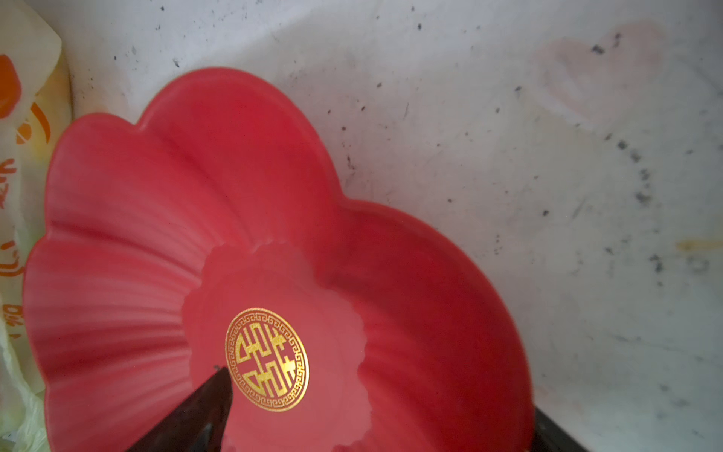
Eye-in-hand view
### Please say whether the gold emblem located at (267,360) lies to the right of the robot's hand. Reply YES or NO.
NO.

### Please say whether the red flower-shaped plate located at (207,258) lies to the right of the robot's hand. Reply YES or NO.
NO.

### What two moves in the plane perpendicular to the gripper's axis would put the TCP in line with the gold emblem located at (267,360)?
Move 4.9 centimeters left and 3.7 centimeters down.

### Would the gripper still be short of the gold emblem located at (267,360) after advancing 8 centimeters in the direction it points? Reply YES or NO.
NO.

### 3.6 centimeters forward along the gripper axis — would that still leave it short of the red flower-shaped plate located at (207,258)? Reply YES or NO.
YES.

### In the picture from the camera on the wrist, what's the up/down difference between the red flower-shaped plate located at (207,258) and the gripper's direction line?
Shift 1.1 centimeters up to line up.

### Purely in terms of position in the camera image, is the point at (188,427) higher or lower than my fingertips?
In the camera image, the point at (188,427) appears lower than the fingertips.

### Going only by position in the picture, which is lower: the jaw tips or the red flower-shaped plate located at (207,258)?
The jaw tips are lower in the picture.

